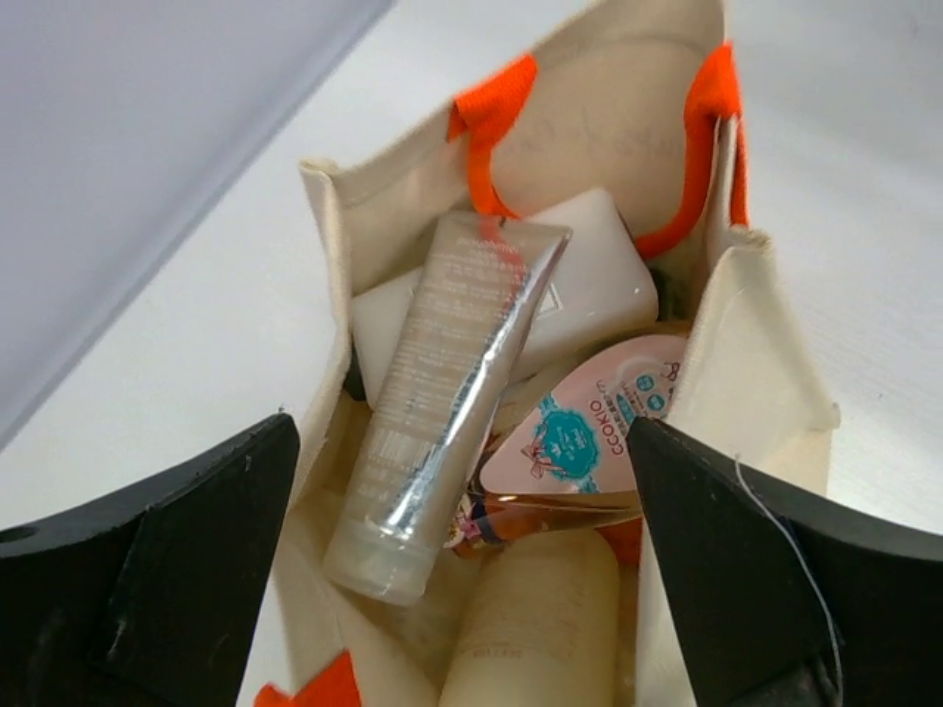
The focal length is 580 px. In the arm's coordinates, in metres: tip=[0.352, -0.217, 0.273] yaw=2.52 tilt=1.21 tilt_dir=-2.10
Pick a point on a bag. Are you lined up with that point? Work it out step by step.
Bag: pixel (597, 109)
Spot straight below the gripper: (530, 490)
Offset right in the image: about 0.042 m
Offset up in the image: about 0.175 m
Image right, in the arm's axes = (cos(yaw), sin(yaw)) = (cos(2.52), sin(2.52)) = (-0.813, 0.582)
Image up, in the arm's axes = (-sin(yaw), cos(yaw)) = (-0.582, -0.813)
Move = offset right * image right + offset up * image up = 0.042 * (-0.813, 0.582) + 0.175 * (-0.582, -0.813) = (-0.136, -0.118) m
Target = tip + move = (0.352, -0.217) + (-0.136, -0.118) = (0.216, -0.335) m
Distance to move = sqrt((-0.136)^2 + (-0.118)^2) = 0.180 m
Lined up (within 0.02 m)? 0.180 >= 0.02, so no
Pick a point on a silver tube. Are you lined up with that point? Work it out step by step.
Silver tube: pixel (489, 265)
Spot straight below the gripper: (530, 490)
Offset right in the image: about -0.015 m
Offset up in the image: about 0.107 m
Image right, in the arm's axes = (cos(yaw), sin(yaw)) = (cos(2.52), sin(2.52)) = (-0.813, 0.582)
Image up, in the arm's axes = (-sin(yaw), cos(yaw)) = (-0.582, -0.813)
Move = offset right * image right + offset up * image up = -0.015 * (-0.813, 0.582) + 0.107 * (-0.582, -0.813) = (-0.050, -0.096) m
Target = tip + move = (0.352, -0.217) + (-0.050, -0.096) = (0.302, -0.313) m
Distance to move = sqrt((-0.050)^2 + (-0.096)^2) = 0.108 m
Lined up (within 0.02 m)? 0.108 >= 0.02, so no
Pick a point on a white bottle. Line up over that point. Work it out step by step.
White bottle: pixel (600, 298)
Spot straight below the gripper: (530, 490)
Offset right in the image: about 0.037 m
Offset up in the image: about 0.091 m
Image right, in the arm's axes = (cos(yaw), sin(yaw)) = (cos(2.52), sin(2.52)) = (-0.813, 0.582)
Image up, in the arm's axes = (-sin(yaw), cos(yaw)) = (-0.582, -0.813)
Move = offset right * image right + offset up * image up = 0.037 * (-0.813, 0.582) + 0.091 * (-0.582, -0.813) = (-0.083, -0.052) m
Target = tip + move = (0.352, -0.217) + (-0.083, -0.052) = (0.269, -0.269) m
Distance to move = sqrt((-0.083)^2 + (-0.052)^2) = 0.098 m
Already lined up (within 0.02 m)? 0.098 >= 0.02, so no
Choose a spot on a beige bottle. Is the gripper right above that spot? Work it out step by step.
Beige bottle: pixel (538, 637)
Spot straight below the gripper: (530, 490)
Offset right in the image: about 0.003 m
Offset up in the image: about -0.062 m
Image right, in the arm's axes = (cos(yaw), sin(yaw)) = (cos(2.52), sin(2.52)) = (-0.813, 0.582)
Image up, in the arm's axes = (-sin(yaw), cos(yaw)) = (-0.582, -0.813)
Move = offset right * image right + offset up * image up = 0.003 * (-0.813, 0.582) + (-0.062) * (-0.582, -0.813) = (0.034, 0.052) m
Target = tip + move = (0.352, -0.217) + (0.034, 0.052) = (0.386, -0.165) m
Distance to move = sqrt(0.034^2 + 0.052^2) = 0.062 m
Lined up (within 0.02 m)? 0.062 >= 0.02, so no
